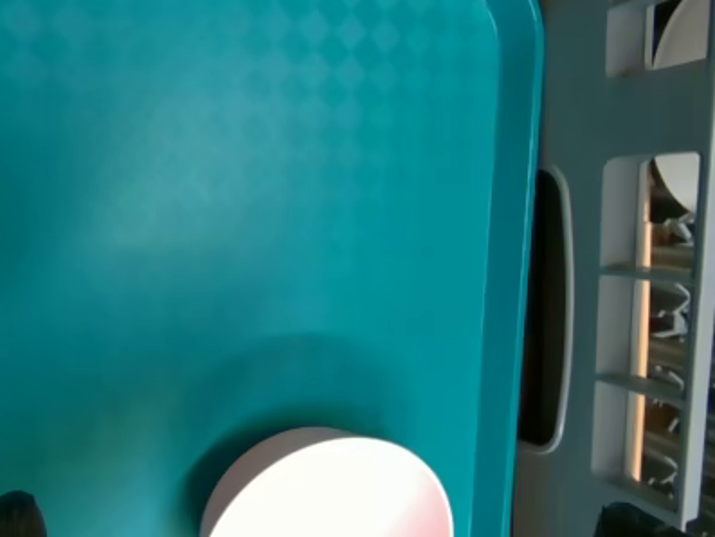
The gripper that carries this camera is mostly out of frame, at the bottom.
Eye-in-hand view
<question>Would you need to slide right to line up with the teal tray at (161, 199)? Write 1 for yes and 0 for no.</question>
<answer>0</answer>
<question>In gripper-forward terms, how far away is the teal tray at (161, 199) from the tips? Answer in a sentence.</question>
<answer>In the gripper's forward direction, the gap from the tips to the teal tray at (161, 199) measures 0.168 metres.</answer>
